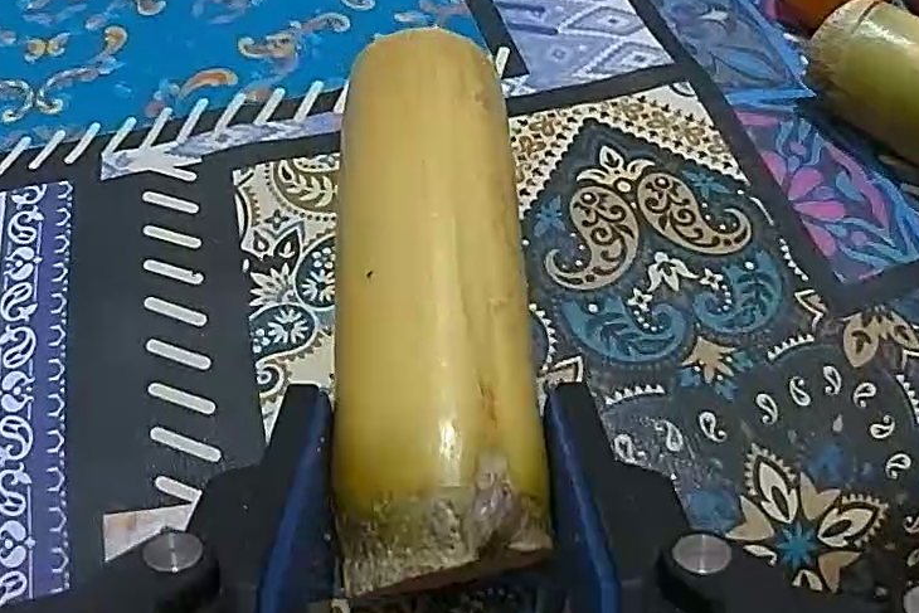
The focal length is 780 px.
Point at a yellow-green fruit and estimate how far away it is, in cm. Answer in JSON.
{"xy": [437, 470], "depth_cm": 9.7}
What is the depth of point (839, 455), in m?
0.131
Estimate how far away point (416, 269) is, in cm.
12.1
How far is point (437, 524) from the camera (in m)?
0.094
